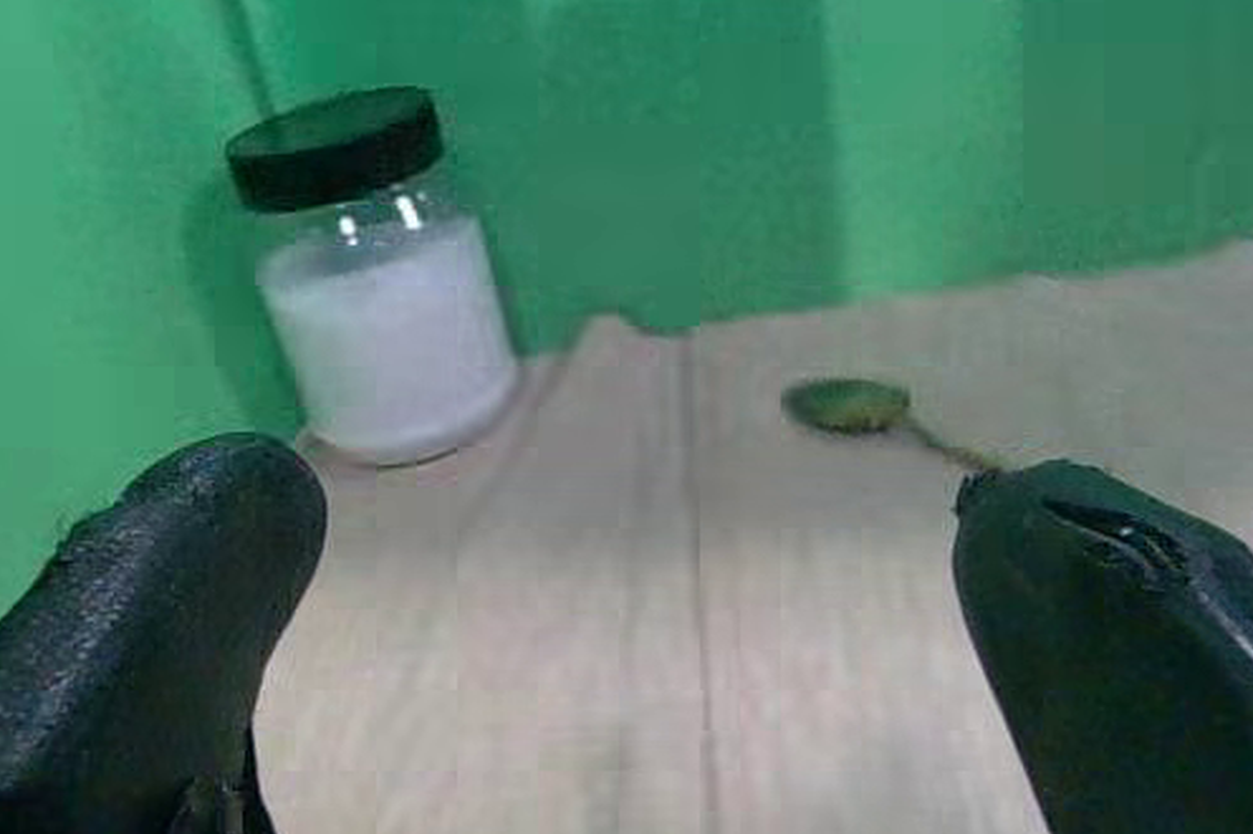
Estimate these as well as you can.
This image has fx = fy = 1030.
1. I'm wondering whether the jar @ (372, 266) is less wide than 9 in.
Yes.
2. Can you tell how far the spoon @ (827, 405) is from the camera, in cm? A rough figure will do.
44 cm.
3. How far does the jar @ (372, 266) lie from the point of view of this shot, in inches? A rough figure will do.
17 in.
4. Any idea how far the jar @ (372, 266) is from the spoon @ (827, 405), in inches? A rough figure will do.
8 in.
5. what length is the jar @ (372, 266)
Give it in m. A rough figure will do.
0.17 m.
